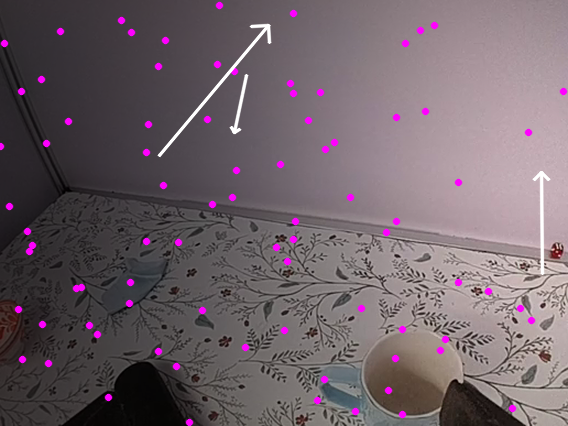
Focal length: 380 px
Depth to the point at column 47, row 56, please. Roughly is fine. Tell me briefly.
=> Looks like 627 mm.
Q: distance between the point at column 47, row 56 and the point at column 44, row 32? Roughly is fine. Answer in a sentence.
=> My estimate is 55 mm.
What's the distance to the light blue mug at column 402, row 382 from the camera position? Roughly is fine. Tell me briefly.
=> Around 311 mm.
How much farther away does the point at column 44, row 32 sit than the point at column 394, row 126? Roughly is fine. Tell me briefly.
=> 108 mm more distance.
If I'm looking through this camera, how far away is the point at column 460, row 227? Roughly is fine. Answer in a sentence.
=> The point at column 460, row 227 sits about 534 mm away.
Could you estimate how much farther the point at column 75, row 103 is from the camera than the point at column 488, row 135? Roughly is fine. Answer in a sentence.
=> Depth difference is 248 mm.
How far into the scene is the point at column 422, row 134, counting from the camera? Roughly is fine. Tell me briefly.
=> Roughly 471 mm from the viewpoint.
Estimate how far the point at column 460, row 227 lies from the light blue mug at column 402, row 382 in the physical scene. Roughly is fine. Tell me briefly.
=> Close to 306 mm.
